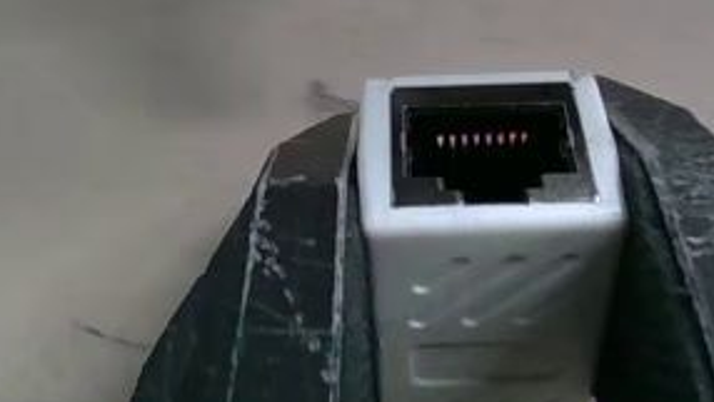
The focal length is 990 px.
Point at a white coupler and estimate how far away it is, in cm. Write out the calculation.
Pixel: (485, 255)
Endpoints: (374, 274), (616, 264)
Size in pixels = √((616 - 374)² + (274 - 264)²) = 242 px
Actual size ≈ 1.8 cm
Depth = focal length · actual size / size in pixels = 990 · 1.8 / 242 = 7.4 cm
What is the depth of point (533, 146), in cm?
8.2
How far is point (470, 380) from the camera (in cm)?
8.1
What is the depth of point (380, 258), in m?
0.073
